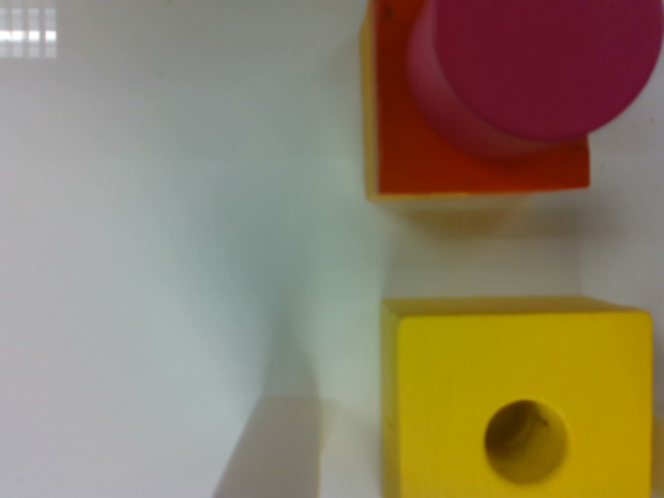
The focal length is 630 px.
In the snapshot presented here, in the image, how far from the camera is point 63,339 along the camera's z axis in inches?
5.88

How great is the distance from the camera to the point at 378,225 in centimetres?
15.0

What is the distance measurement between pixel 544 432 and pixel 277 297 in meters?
0.065

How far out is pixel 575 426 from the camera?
0.124 meters

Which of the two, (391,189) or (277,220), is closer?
(391,189)

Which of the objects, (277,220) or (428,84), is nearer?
(428,84)

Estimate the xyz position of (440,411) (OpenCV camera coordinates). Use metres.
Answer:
(0.021, 0.032, 0.124)

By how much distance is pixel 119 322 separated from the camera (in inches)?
5.89

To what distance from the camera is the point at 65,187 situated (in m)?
0.147

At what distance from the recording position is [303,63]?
148mm

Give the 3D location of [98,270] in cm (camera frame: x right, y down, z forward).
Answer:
(-5.5, 0.5, 14.9)

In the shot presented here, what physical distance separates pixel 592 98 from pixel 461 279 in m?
0.064

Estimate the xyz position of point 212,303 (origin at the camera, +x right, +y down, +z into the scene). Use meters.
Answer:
(-0.029, 0.013, 0.150)

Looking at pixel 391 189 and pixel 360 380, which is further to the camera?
pixel 360 380

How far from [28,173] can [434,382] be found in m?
0.102

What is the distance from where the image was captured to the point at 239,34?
14.7 centimetres

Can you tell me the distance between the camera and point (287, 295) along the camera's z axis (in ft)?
0.494

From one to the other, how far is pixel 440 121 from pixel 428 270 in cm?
4.8

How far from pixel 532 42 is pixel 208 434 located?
0.111 m

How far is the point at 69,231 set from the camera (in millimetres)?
148

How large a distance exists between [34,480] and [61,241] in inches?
2.23
